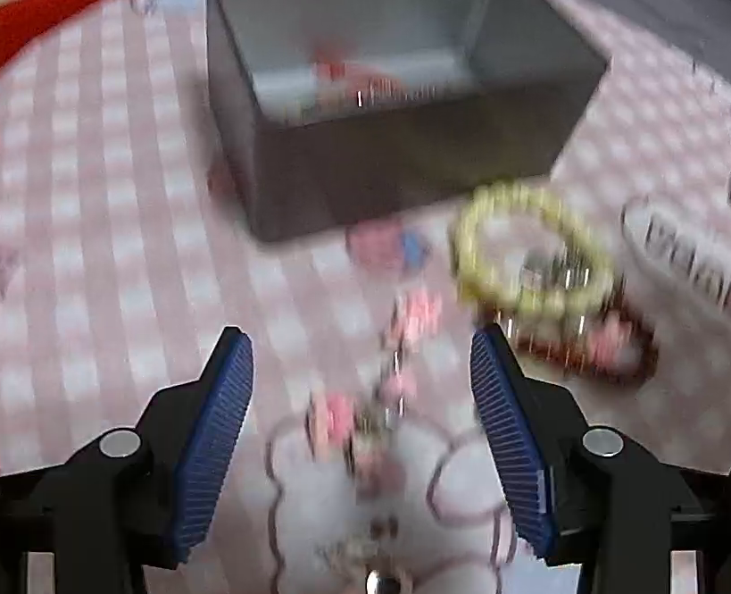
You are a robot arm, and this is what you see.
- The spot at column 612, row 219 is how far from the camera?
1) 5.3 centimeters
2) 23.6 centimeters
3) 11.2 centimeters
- 2)
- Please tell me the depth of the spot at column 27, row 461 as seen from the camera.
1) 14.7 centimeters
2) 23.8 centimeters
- 1)
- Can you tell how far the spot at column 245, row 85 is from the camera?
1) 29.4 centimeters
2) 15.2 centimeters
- 2)
